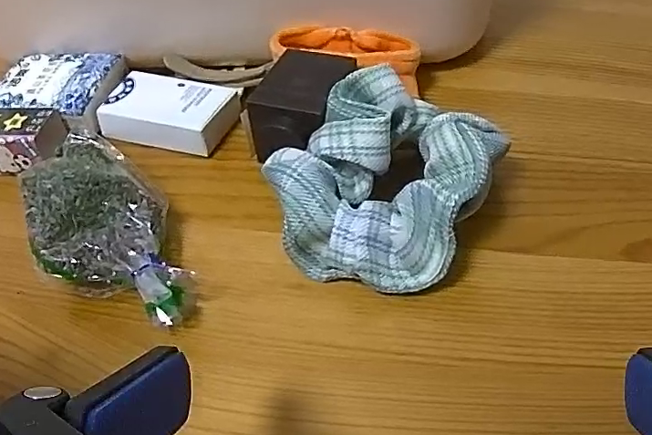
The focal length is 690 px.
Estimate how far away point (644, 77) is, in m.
0.323
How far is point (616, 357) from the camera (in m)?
0.211
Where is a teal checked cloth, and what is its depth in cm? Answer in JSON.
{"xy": [398, 245], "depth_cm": 22.0}
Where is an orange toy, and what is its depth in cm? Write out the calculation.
Location: (307, 35)
Edge pixels: (279, 30), (416, 68)
Apparent span = √((416 − 279)² + (68 − 30)²) = 142 px
True span ≈ 6.3 cm
Distance from the camera = focal length × true span ÷ apparent span = 690 × 6.3 ÷ 142 = 30.6 cm
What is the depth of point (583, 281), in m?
0.234
